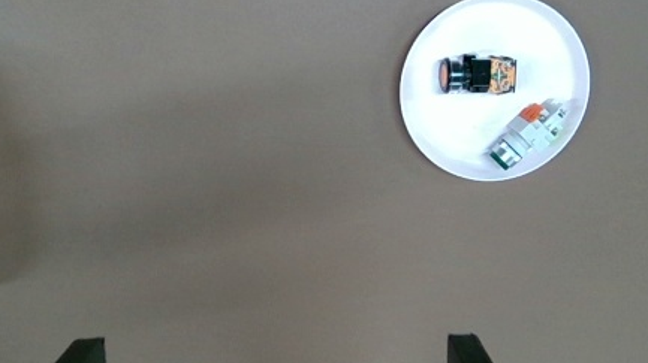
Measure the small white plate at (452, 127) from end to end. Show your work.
True size ≈ 18.6 cm
Edge pixels: (426, 155), (564, 18)
Size in the image = sqrt((564 - 426)^2 + (155 - 18)^2) = 194 px
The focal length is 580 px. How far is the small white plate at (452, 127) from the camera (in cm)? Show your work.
Distance = focal length * true size / size in the image = 580 * 18.6 / 194 = 55.6 cm
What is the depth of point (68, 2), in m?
0.562
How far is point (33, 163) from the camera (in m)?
0.599
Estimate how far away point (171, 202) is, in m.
0.608
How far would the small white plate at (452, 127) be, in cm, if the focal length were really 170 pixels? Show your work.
Distance = focal length * true size / size in the image = 170 * 18.6 / 194 = 16.3 cm
